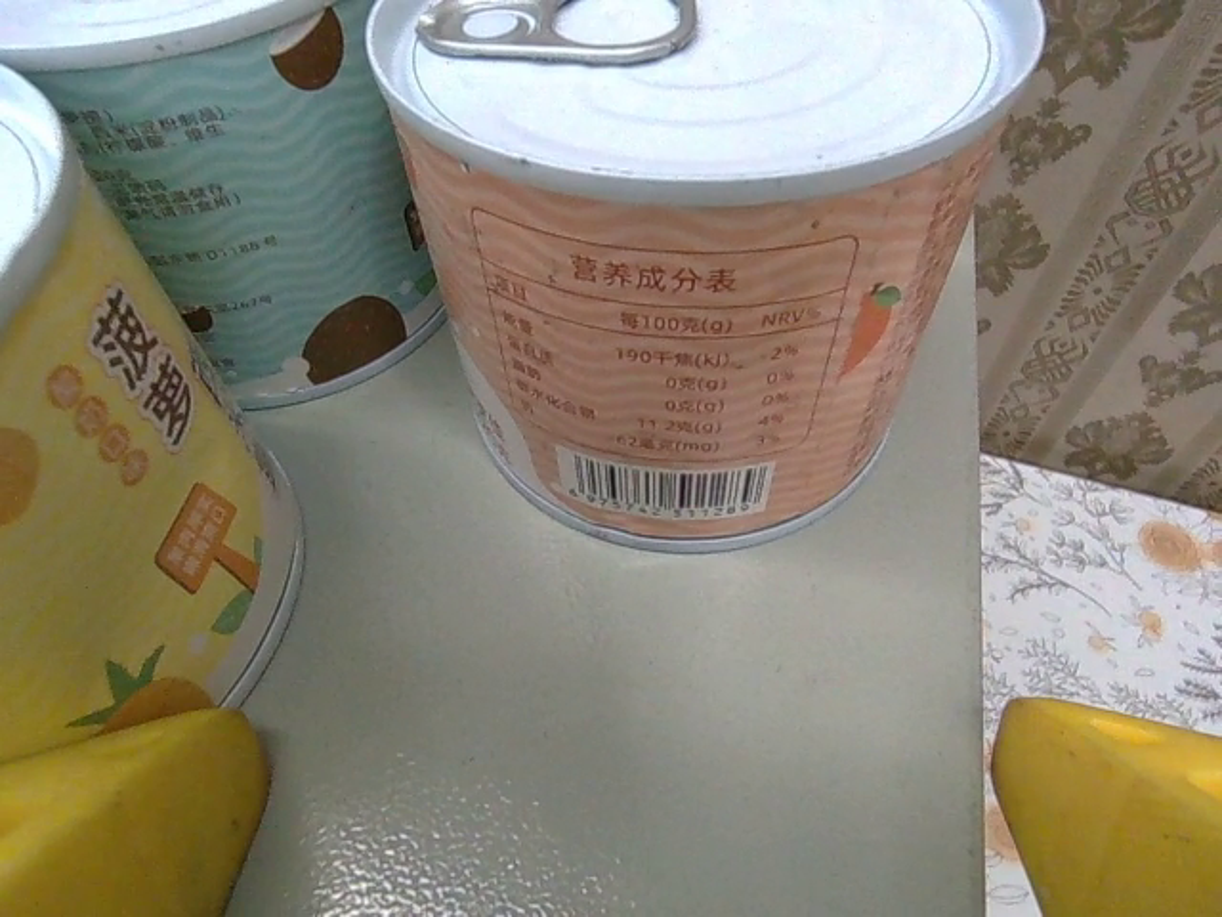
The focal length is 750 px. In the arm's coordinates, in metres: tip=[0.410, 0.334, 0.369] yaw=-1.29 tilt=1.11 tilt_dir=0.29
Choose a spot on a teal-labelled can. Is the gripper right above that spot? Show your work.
Teal-labelled can: at (231, 128)
Where the gripper would land: (626, 748)
Gap right in the image: about -0.047 m
Gap up in the image: about 0.060 m
Image right, in the arm's axes = (cos(yaw), sin(yaw)) = (cos(-1.29), sin(-1.29)) = (0.277, -0.961)
Image up, in the arm's axes = (-sin(yaw), cos(yaw)) = (0.961, 0.277)
Move = gap right * image right + gap up * image up = -0.047 * (0.277, -0.961) + 0.060 * (0.961, 0.277) = (0.045, 0.062) m
New position = tip + move = (0.410, 0.334) + (0.045, 0.062) = (0.455, 0.396) m
Distance to move = sqrt(0.045^2 + 0.062^2) = 0.077 m
Lined up (within 0.02 m)? 0.077 >= 0.02, so no
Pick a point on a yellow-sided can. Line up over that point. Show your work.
Yellow-sided can: at (149, 524)
Where the gripper would land: (626, 748)
Gap right in the image: about -0.051 m
Gap up in the image: about 0.015 m
Image right, in the arm's axes = (cos(yaw), sin(yaw)) = (cos(-1.29), sin(-1.29)) = (0.277, -0.961)
Image up, in the arm's axes = (-sin(yaw), cos(yaw)) = (0.961, 0.277)
Move = gap right * image right + gap up * image up = -0.051 * (0.277, -0.961) + 0.015 * (0.961, 0.277) = (0.000, 0.053) m
New position = tip + move = (0.410, 0.334) + (0.000, 0.053) = (0.410, 0.387) m
Distance to move = sqrt(0.000^2 + 0.053^2) = 0.053 m
Lined up before moving (within 0.02 m)? 0.053 >= 0.02, so no
